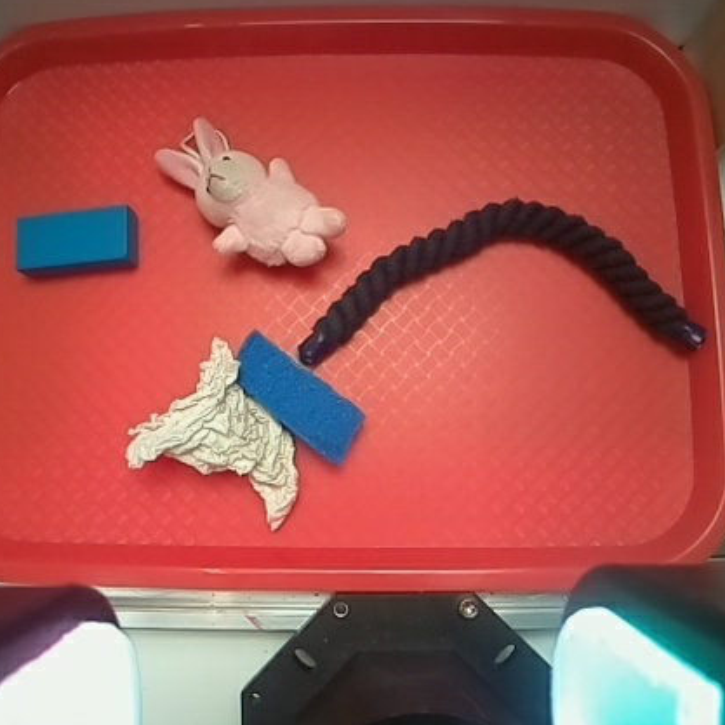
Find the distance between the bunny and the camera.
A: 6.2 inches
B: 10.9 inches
B
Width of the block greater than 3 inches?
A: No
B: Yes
A
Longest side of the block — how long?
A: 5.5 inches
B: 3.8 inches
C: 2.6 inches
C
